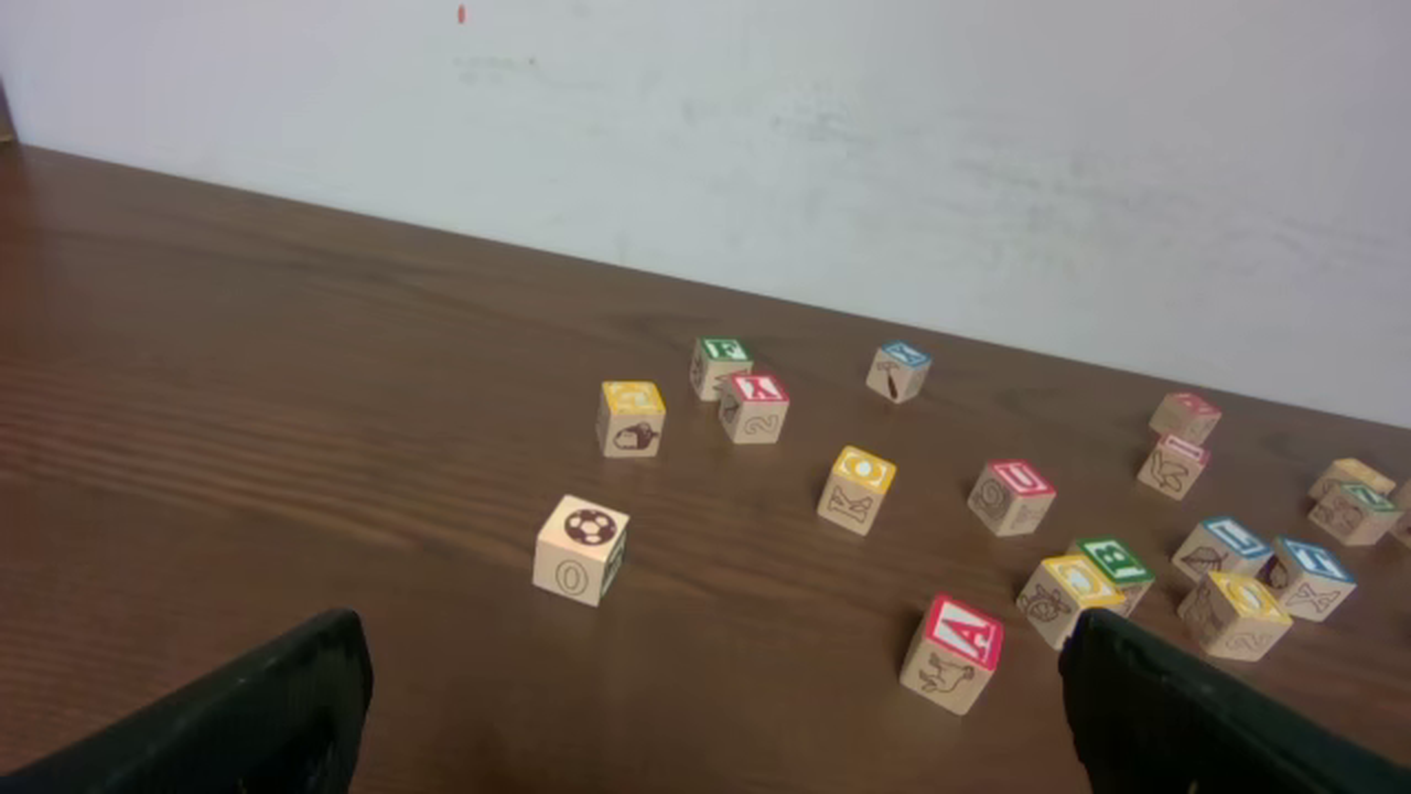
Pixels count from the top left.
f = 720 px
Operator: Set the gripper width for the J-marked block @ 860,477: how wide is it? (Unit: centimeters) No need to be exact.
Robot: 3 cm
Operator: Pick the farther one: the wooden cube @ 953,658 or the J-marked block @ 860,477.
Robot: The J-marked block
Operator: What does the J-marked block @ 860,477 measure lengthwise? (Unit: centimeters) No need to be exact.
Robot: 4 cm
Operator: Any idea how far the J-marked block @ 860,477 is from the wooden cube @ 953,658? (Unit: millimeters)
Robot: 109 mm
